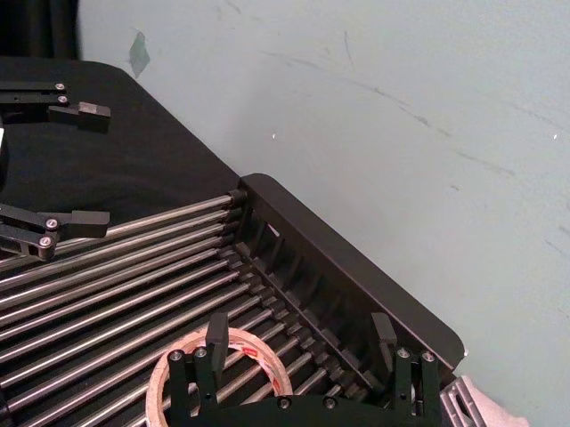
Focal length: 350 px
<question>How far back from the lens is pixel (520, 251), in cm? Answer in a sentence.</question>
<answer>Pixel (520, 251) appears at a camera distance of 27.1cm.</answer>
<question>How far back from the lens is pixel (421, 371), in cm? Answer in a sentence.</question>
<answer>Pixel (421, 371) appears at a camera distance of 14.9cm.</answer>
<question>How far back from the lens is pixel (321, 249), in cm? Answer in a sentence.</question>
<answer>Pixel (321, 249) appears at a camera distance of 26.6cm.</answer>
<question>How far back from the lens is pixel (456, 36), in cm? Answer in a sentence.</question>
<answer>Pixel (456, 36) appears at a camera distance of 27.0cm.</answer>
